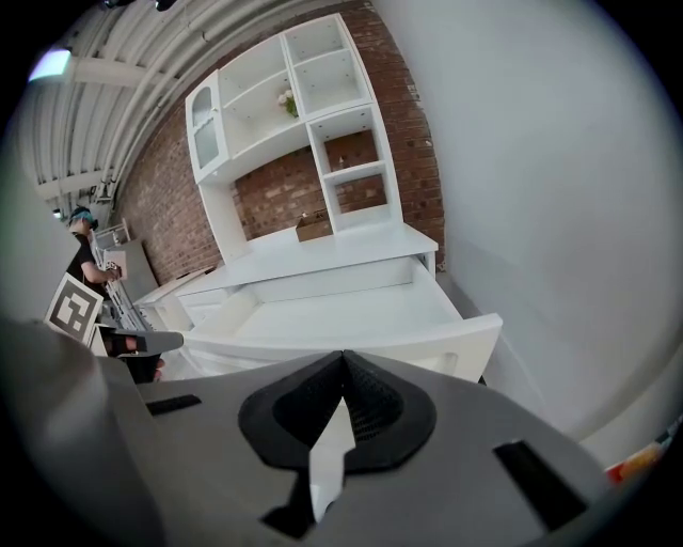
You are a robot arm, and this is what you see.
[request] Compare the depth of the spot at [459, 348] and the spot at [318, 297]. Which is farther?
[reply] the spot at [318, 297]
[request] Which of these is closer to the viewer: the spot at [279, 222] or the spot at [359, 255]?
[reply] the spot at [359, 255]
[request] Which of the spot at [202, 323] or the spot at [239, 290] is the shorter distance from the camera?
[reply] the spot at [202, 323]
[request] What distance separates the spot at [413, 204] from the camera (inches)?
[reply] 33.7 inches
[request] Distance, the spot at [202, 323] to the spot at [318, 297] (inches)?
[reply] 13.2 inches
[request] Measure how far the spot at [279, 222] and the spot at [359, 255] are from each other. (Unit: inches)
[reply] 34.2 inches
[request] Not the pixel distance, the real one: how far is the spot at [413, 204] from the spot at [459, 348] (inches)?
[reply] 35.7 inches
